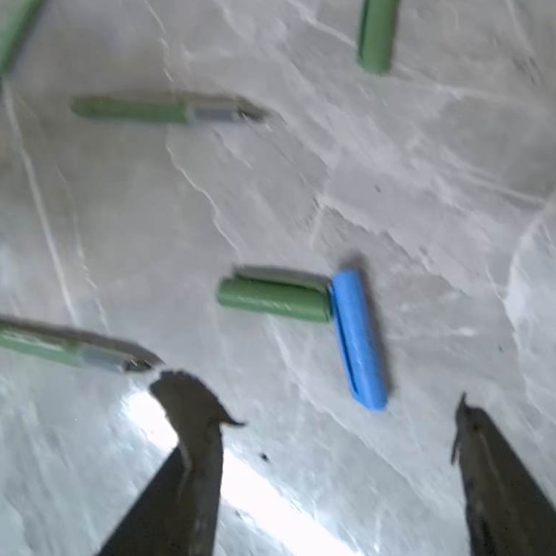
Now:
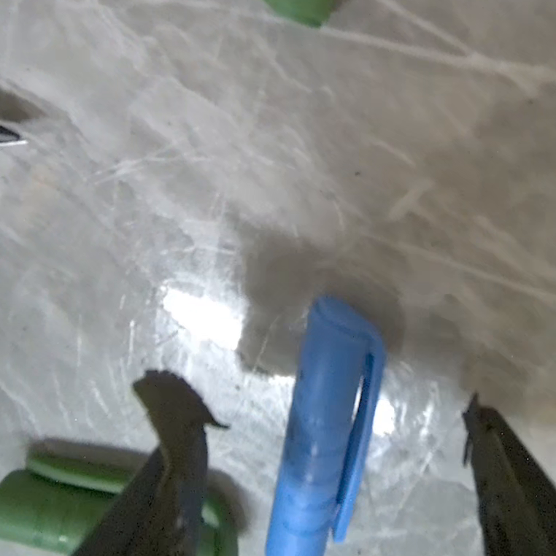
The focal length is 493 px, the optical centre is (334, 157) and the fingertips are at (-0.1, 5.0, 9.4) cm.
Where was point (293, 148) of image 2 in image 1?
[369, 123]
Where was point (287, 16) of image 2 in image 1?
[369, 74]
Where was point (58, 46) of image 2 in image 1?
[281, 89]
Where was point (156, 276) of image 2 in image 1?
[308, 181]
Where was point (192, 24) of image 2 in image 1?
[333, 80]
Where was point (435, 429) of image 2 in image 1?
[427, 248]
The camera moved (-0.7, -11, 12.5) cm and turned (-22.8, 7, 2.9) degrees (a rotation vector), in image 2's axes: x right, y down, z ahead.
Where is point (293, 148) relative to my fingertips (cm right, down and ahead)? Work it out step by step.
In image 1: (369, 123)
Lens distortion: small
Without the rotation = (369, 123) rotated by (22.8, -7, -2.9) degrees = (301, -92)
Disparity in y = -92 - 148 = -240 px
Pixels from centre = -92 - 157 = -249 px
Depth = (focal length · move down - pixels from centre · move ahead) / disparity = (493 · (-11) - (-249) · 12.5) / (-240) = (-5423 - (-3112.5)) / (-240) = -2310.5 / (-240) = 9.6 cm
Right of the camera = (x - centre x) · depth / focal length = (293 - 334) · 9.6 / 493 = -0.8 cm
Down from the camera = (y - centre y) · depth / focal length = (148 - 157) · 9.6 / 493 = -0.2 cm
From the fingertips = (right, down, depth) - fingertips = (-0.8, -0.2, 9.6) - (-0.1, 5.0, 9.4) = (-0.7, -5.2, 0.2) cm
Would closing now pinch that exact spot? no
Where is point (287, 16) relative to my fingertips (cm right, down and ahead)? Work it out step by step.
In image 1: (369, 74)
Lens distortion: small
Without the rotation = (369, 74) rotated by (22.8, -7, -2.9) degrees = (298, -156)
Disparity in y = -156 - 16 = -172 px
Pixels from centre = -156 - 157 = -313 px
Depth = (focal length · move down - pixels from centre · move ahead) / disparity = (493 · (-11) - (-313) · 12.5) / (-172) = (-5423 - (-3912.5)) / (-172) = -1510.5 / (-172) = 8.8 cm
Right of the camera ≈ -0.8 cm
Down from the camera ≈ -2.3 cm
From the fingertips = (right, down, depth) - fingertips = (-0.8, -2.3, 8.8) - (-0.1, 5.0, 9.4) = (-0.7, -7.3, -0.6) cm
Would closing now pinch that exact spot? no
